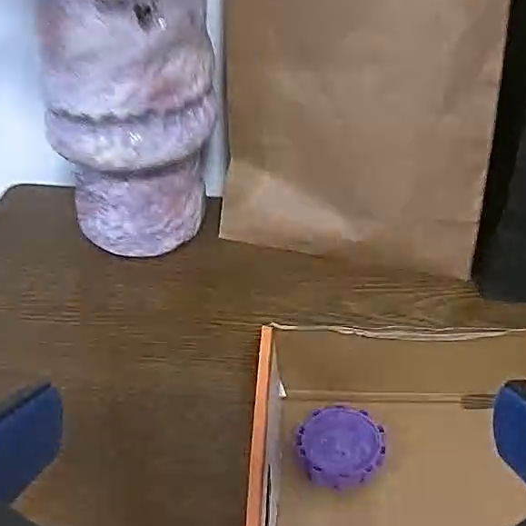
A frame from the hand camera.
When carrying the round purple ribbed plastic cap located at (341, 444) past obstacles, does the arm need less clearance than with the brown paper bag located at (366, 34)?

yes

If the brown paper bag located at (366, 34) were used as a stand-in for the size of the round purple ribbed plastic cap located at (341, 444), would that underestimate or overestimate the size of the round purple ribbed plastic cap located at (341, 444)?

overestimate

